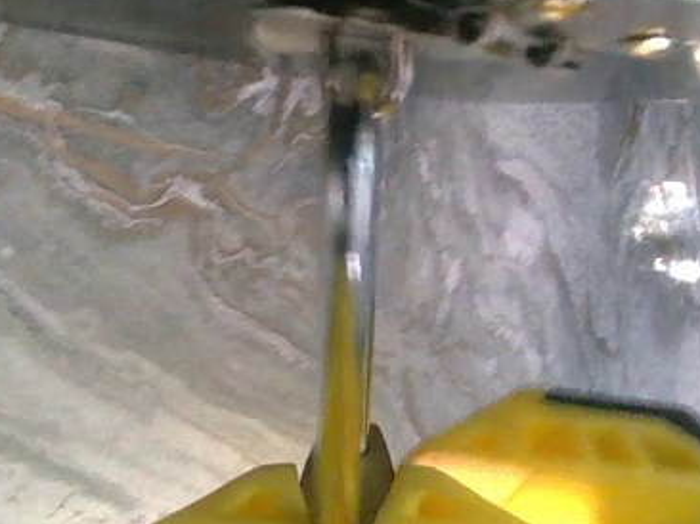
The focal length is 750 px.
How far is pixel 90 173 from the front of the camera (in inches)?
4.25

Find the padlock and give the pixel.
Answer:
(350, 352)

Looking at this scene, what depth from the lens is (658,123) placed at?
0.287 meters

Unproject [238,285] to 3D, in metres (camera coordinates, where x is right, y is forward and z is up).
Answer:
(-0.020, 0.134, -0.004)

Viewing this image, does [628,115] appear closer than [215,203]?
No

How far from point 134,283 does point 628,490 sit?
9.0cm

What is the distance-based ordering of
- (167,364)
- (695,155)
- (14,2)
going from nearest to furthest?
(14,2)
(167,364)
(695,155)

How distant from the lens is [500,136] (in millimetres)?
196

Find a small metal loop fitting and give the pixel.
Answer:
(368, 67)

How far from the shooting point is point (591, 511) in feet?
0.435

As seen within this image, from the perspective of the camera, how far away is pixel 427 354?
18.5 cm

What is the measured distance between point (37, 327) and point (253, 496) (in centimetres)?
4.3

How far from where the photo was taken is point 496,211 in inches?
7.92

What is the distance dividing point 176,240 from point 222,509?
53 millimetres

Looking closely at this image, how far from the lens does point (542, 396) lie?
0.497 feet

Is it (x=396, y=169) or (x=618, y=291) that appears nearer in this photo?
(x=396, y=169)

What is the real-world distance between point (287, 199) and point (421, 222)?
4.5cm

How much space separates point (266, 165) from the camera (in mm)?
134

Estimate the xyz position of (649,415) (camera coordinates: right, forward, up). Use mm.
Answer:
(59, 152, -31)
